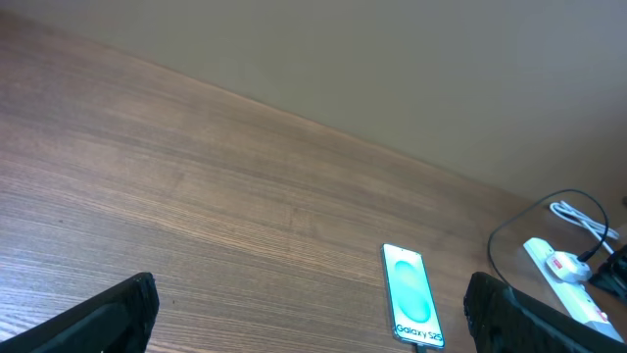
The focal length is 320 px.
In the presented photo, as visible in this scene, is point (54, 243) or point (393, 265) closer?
point (54, 243)

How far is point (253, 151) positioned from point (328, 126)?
23.0 cm

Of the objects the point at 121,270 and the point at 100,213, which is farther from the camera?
the point at 100,213

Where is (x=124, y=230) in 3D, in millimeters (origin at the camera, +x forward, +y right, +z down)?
(347, -208, 59)

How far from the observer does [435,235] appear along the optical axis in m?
0.56

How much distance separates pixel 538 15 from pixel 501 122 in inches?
8.54

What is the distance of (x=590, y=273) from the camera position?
0.56 metres

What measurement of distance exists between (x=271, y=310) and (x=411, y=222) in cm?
31.9

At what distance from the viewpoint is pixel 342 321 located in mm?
367

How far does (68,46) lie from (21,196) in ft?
1.19

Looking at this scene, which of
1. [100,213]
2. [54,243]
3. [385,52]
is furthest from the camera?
[385,52]

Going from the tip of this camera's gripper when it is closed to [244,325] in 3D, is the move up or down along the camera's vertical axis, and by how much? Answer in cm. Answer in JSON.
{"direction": "down", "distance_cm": 11.7}

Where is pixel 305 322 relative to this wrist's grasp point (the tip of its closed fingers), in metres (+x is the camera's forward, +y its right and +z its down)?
(0.254, -0.009, 0.126)

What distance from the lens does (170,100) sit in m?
0.56

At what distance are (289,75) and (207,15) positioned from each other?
0.596 feet

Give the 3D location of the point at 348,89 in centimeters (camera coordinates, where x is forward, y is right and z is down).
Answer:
(65.7, 7.0, -18.1)

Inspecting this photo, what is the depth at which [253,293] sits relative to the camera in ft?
1.15

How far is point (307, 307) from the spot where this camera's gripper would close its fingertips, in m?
0.29

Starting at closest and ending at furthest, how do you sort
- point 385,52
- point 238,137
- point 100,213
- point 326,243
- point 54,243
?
point 54,243
point 100,213
point 326,243
point 238,137
point 385,52

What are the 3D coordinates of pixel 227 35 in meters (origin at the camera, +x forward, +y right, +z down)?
(0.593, -0.162, -0.266)

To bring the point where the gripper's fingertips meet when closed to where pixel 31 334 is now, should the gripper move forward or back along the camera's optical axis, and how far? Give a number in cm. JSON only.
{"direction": "back", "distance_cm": 3.6}

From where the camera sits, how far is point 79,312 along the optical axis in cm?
6.7

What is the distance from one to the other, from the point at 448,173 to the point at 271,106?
44.9 centimetres

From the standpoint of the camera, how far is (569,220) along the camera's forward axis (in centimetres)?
84.3

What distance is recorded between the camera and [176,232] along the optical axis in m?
0.37

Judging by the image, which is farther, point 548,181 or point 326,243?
point 548,181

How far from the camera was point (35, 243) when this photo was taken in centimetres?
30.2
